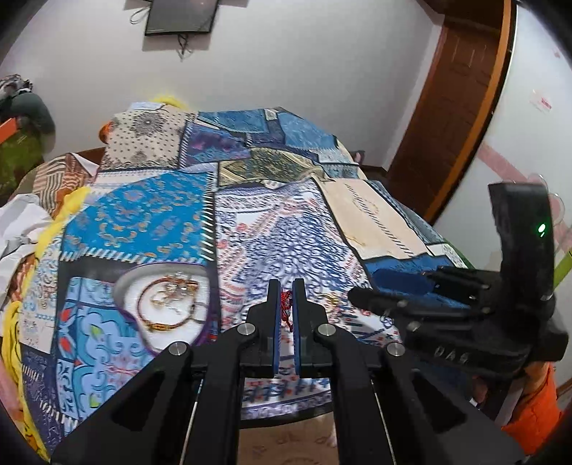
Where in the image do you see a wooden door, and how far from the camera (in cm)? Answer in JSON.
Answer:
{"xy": [453, 105], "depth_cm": 121.3}

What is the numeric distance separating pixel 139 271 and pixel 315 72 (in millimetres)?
1638

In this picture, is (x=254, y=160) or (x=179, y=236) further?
(x=254, y=160)

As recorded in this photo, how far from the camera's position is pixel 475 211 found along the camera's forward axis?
87.1 cm

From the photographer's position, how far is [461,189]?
37.57 inches

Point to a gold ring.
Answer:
(331, 297)

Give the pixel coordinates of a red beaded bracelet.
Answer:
[286,307]

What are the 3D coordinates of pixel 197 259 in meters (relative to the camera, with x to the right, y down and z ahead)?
(-0.104, 0.032, 0.246)

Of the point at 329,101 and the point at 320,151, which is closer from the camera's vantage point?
the point at 320,151

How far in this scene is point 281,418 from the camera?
0.346 ft

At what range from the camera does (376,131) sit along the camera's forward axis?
1.84 meters

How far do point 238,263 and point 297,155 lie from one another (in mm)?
388

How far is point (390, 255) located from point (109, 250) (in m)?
0.35

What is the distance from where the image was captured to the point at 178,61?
0.91 m

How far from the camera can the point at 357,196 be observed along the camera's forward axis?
414 mm

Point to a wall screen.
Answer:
[182, 15]

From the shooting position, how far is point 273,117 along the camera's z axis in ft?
2.50

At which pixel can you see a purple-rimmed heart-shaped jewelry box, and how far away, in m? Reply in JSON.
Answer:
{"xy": [165, 304], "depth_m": 0.170}

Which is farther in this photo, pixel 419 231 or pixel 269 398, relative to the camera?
pixel 419 231

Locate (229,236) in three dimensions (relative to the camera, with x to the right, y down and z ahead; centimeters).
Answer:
(-7.4, 0.5, 28.2)

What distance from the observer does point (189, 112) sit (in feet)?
1.93

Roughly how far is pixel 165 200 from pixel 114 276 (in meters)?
0.15
